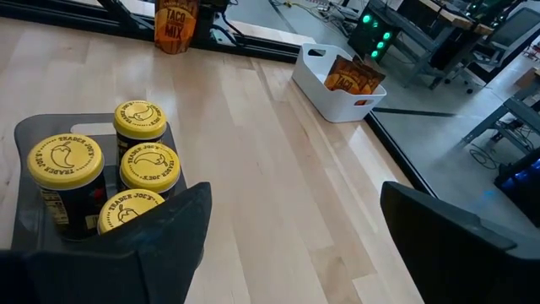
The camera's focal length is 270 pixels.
How far must the arm move sideways so the gripper is aligned with the yellow-lidded brown jar at (66,163)? I need it in mm.

Left 172 millimeters.

Operator check: the yellow-lidded spice jar at (150,168) left or right of TCP?

Left.

From where this photo was taken, how far away is the yellow-lidded spice jar at (150,168)? I need it in mm.

238 millimeters.

if the hand moves 200 millimeters straight ahead, does it still fall short of the yellow-lidded brown jar at (66,163)

No.

